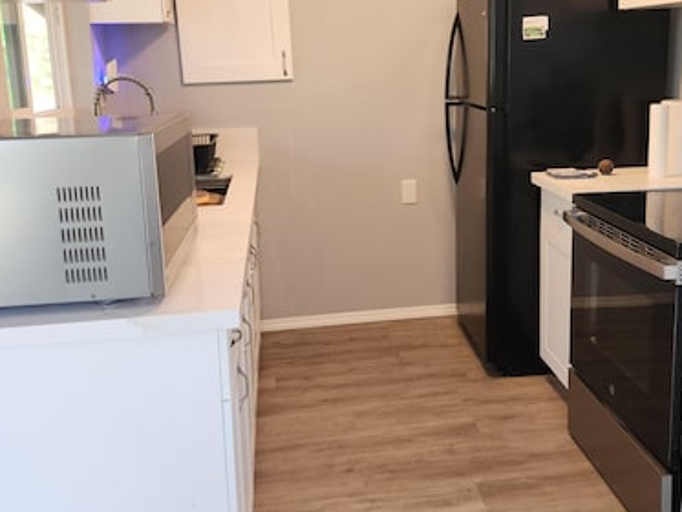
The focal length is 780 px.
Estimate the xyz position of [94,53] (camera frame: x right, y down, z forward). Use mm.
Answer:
(-1014, -838, 3293)

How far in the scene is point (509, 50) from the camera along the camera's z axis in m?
2.94

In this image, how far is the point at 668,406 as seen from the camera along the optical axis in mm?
1978

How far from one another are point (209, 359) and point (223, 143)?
7.46ft

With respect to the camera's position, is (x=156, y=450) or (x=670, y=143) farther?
(x=670, y=143)

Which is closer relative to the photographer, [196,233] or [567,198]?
[196,233]

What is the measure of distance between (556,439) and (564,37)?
1525 mm

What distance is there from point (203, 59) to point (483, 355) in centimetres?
185

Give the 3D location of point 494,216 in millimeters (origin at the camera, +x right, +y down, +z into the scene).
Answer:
(626, -160, 3132)

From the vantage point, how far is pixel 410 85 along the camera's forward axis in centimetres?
375

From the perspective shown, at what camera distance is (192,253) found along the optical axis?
6.26 feet

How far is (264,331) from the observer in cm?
392

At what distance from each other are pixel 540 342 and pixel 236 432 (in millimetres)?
1885

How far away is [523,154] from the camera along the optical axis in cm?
306

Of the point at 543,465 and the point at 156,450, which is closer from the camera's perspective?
the point at 156,450

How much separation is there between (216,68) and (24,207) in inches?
90.8

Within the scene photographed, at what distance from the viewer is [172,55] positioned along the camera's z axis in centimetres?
363

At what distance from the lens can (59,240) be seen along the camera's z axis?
1495 millimetres

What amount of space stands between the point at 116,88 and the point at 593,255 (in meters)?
2.38

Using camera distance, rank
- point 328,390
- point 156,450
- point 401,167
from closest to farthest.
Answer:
point 156,450
point 328,390
point 401,167

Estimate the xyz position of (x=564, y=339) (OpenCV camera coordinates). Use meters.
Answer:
(0.84, 0.31, 2.90)

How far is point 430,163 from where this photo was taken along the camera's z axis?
3.85m

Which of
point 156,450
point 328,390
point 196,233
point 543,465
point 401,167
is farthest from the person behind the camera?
point 401,167
